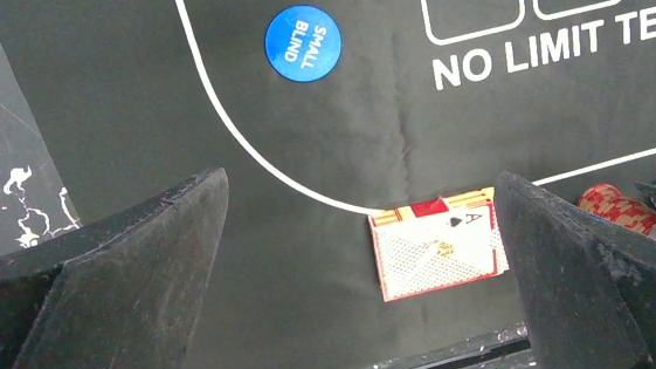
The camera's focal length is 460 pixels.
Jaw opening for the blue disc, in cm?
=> 4.9
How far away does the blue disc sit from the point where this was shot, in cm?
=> 29.9
